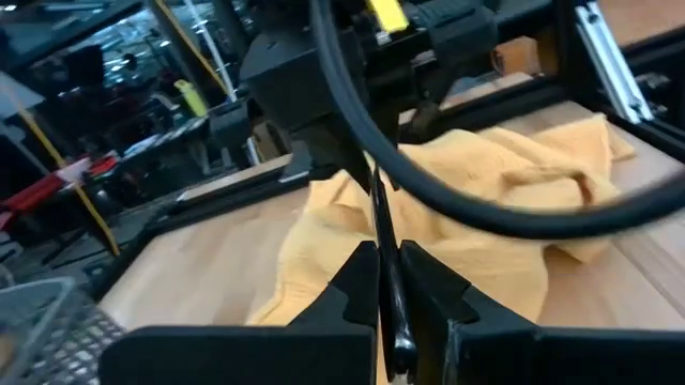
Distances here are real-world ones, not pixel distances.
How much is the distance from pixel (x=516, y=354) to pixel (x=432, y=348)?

30 millimeters

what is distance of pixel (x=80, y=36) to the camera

3053 millimeters

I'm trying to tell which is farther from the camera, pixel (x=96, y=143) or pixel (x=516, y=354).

pixel (x=96, y=143)

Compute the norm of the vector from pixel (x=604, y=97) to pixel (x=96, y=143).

2592 millimeters

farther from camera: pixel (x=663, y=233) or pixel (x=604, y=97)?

pixel (x=604, y=97)

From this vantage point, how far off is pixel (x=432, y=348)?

64 millimeters

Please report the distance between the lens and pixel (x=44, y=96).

3076 millimeters

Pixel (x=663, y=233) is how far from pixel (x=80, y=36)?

4084 millimeters

